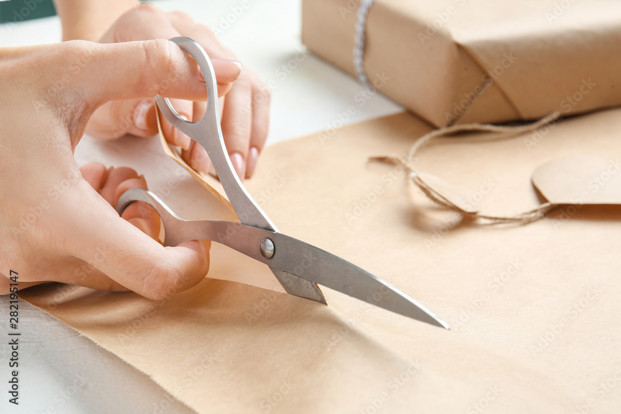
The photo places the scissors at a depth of 34cm.
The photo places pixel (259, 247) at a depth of 33cm.
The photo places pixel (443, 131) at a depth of 49cm.
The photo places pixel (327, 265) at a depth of 31cm.
